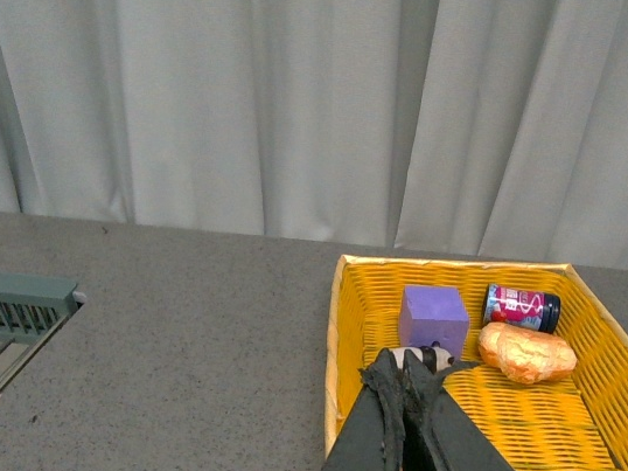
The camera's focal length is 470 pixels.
### What's the distance from my viewpoint to the yellow basket seen at 605,441 in inches?
16.7 inches

### Work out how long the bread roll seen at 529,357 is. Use inches.
3.6 inches

### Give me the width of the bread roll seen at 529,357, please. Use inches.
2.1 inches

### Camera-to-bread roll seen at 529,357 range in inches?
17.5 inches

